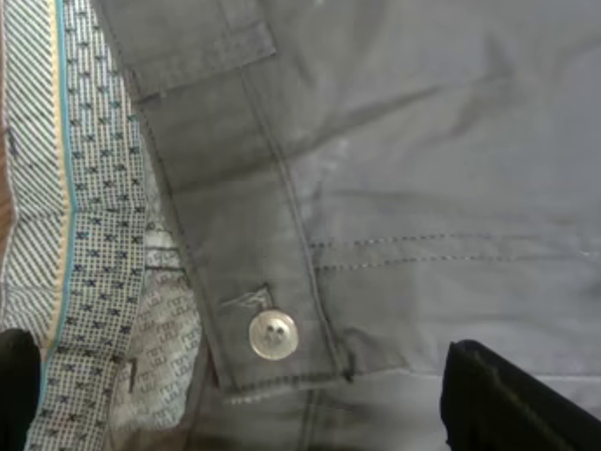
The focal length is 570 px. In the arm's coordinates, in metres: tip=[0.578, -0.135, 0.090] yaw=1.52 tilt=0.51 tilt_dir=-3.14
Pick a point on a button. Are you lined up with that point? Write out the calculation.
Button: at (274, 335)
Where the gripper would land: (248, 280)
Error right in the image ≈ 0.009 m
Error up in the image ≈ -0.018 m
Image right, in the arm's axes = (cos(yaw), sin(yaw)) = (cos(1.52), sin(1.52)) = (0.051, 0.999)
Image up, in the arm's axes = (-sin(yaw), cos(yaw)) = (-0.999, 0.051)
Move = error right * image right + error up * image up = 0.009 * (0.051, 0.999) + (-0.018) * (-0.999, 0.051) = (0.018, 0.008) m
Goal = tip + move = (0.578, -0.135) + (0.018, 0.008) = (0.596, -0.127) m
Length of the move = sqrt(0.018^2 + 0.008^2) = 0.01970 m
Lined up (within 0.02 m)? 0.01970 < 0.02, so yes
